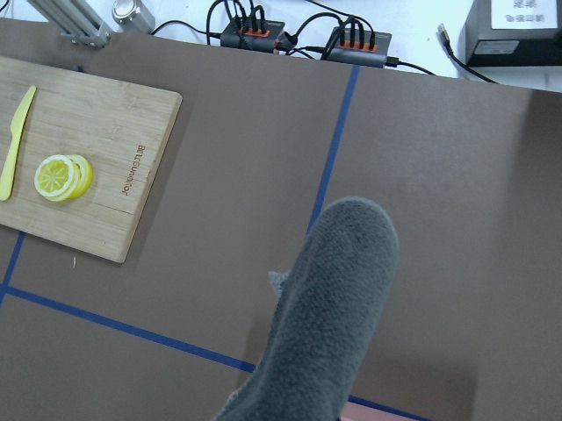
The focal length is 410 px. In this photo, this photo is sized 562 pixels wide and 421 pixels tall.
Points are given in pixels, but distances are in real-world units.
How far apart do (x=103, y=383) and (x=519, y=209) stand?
54.1cm

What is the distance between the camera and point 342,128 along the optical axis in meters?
0.518

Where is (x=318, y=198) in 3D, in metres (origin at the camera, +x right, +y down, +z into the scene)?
(0.045, -0.013, 0.505)

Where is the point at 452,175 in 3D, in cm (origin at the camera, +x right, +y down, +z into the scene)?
(20.2, -3.9, 48.0)

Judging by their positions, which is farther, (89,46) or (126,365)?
(89,46)

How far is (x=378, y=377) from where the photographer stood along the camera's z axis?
44.9 centimetres

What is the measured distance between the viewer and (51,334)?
533 mm

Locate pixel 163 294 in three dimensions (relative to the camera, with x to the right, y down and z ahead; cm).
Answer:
(-15.0, 10.8, 51.6)

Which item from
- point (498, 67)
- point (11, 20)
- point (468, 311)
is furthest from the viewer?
point (11, 20)

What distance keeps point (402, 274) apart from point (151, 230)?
0.322 m

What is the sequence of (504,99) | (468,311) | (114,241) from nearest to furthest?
(468,311) → (504,99) → (114,241)

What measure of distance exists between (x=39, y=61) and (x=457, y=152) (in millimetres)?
624

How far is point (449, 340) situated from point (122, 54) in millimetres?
584

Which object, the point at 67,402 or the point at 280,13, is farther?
the point at 280,13

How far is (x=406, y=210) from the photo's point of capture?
48.2 centimetres

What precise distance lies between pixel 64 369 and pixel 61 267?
133 millimetres

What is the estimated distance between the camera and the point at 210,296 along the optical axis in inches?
19.86

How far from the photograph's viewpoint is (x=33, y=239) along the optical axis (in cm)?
56.8

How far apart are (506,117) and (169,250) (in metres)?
0.446

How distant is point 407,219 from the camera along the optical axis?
0.479m

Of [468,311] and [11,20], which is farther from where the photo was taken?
[11,20]

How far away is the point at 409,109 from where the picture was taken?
50.6cm

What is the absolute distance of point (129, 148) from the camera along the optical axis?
55.3 centimetres
